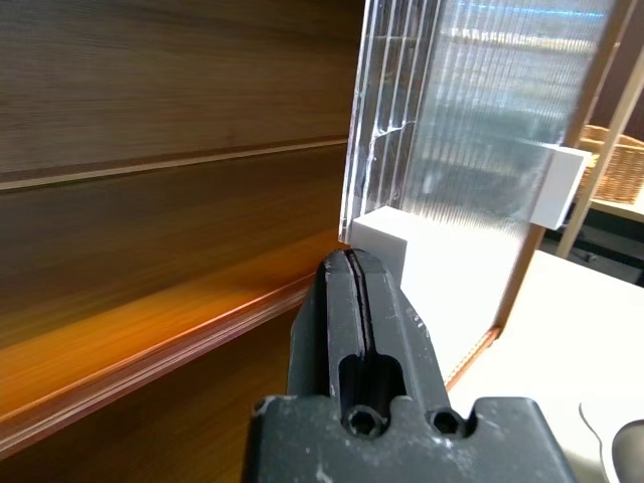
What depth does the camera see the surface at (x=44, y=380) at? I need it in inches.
5.9 in, roughly.
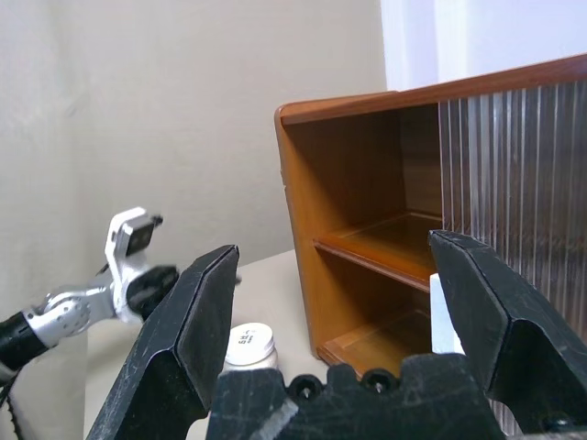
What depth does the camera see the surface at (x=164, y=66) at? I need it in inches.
28.0 in, roughly.
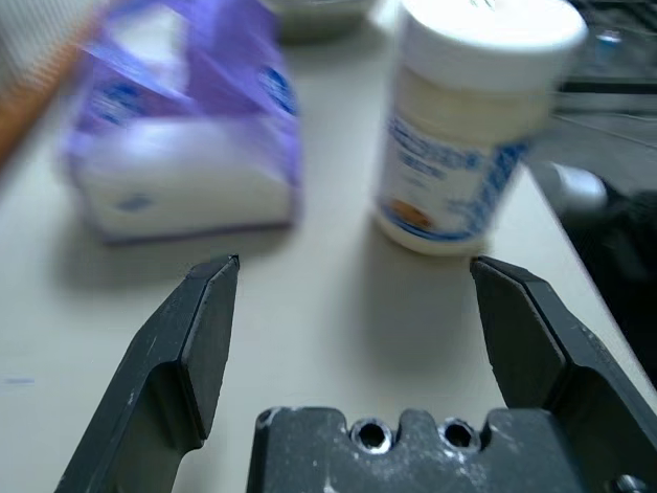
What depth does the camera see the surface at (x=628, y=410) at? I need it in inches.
2.4 in, roughly.
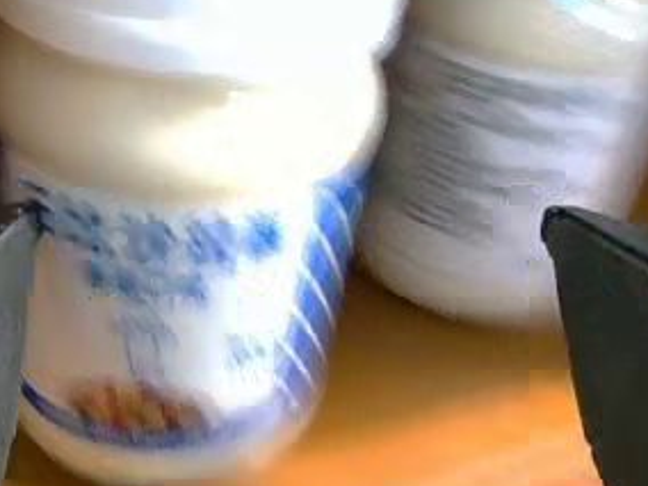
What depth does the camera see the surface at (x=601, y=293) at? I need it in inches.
4.1 in, roughly.
